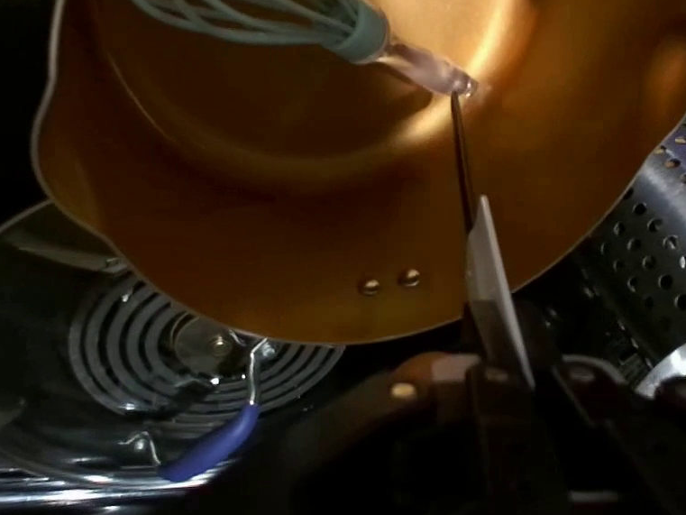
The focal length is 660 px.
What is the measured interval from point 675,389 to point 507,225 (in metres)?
0.21

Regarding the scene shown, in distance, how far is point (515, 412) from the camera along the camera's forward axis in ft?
0.35

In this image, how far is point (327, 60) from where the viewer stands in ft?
1.16

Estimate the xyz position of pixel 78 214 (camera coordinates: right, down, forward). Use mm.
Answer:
(-86, -14, 220)

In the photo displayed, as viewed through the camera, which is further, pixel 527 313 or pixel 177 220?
pixel 177 220

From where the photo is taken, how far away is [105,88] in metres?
0.29

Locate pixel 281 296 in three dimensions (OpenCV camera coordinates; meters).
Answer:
(-0.028, 0.018, 0.307)

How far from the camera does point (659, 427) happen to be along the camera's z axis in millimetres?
100

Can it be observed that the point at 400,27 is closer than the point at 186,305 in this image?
No

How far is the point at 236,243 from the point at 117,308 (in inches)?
5.47

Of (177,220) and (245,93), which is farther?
(245,93)

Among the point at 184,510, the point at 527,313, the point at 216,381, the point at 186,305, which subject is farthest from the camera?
the point at 216,381

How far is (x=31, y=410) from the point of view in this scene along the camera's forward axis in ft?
1.52

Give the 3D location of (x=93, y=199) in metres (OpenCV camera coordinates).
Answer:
(-0.085, -0.020, 0.231)

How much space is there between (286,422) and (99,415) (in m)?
0.14

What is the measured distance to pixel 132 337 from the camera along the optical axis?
43.9cm

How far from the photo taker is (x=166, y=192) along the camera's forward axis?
12.17 inches

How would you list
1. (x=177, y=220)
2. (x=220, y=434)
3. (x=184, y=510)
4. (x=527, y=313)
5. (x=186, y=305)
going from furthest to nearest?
(x=220, y=434) > (x=177, y=220) > (x=186, y=305) > (x=527, y=313) > (x=184, y=510)

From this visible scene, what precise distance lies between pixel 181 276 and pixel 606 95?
7.89 inches

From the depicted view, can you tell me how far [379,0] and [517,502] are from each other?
0.30m

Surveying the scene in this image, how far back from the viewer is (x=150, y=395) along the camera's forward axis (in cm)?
47.6

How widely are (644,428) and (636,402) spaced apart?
0.02 metres

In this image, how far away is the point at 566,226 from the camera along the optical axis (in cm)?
29.9
